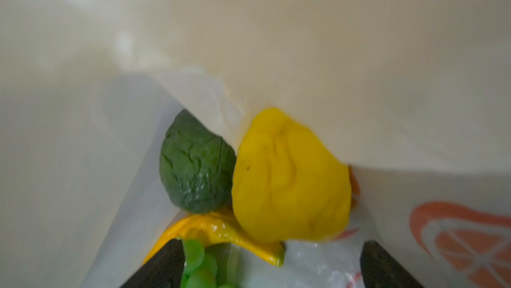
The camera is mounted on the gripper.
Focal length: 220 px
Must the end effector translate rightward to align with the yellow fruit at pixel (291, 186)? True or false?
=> True
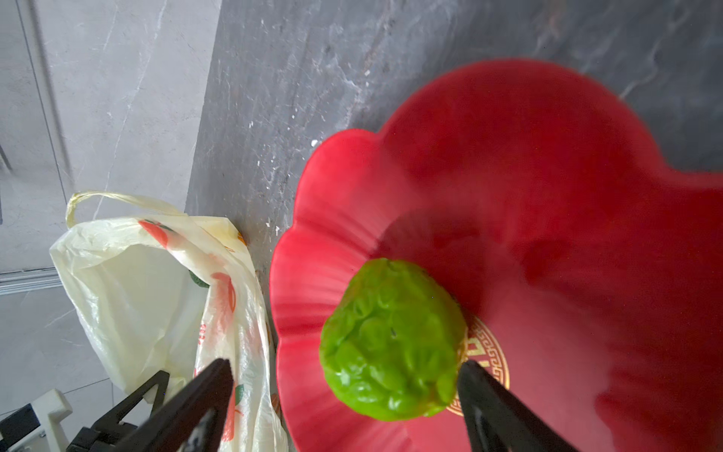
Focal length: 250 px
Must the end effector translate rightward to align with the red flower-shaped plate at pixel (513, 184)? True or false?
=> True
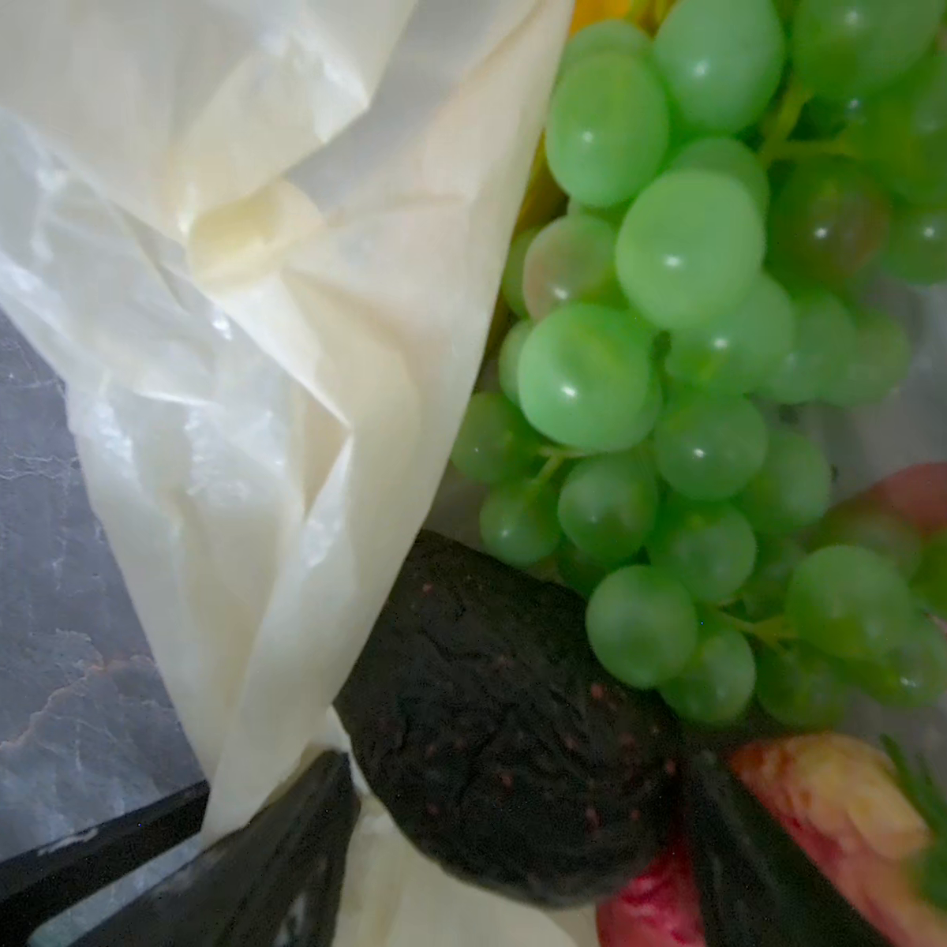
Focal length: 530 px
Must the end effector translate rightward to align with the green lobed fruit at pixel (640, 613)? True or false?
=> True
